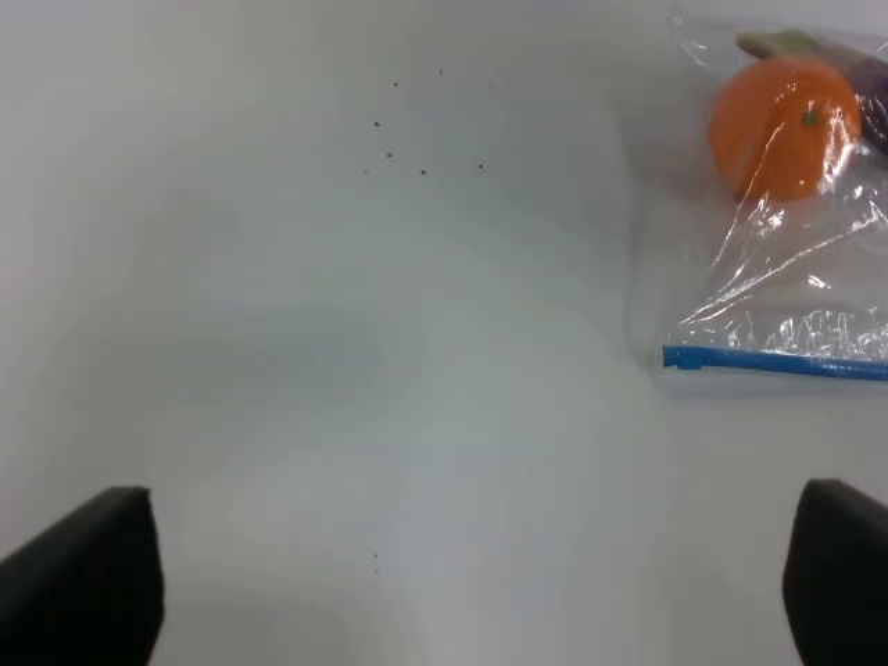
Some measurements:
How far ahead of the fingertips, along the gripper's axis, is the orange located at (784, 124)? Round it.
38 cm

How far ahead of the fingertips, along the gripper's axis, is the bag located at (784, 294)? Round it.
35 cm

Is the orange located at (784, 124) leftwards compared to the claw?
no

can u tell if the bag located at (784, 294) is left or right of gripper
right

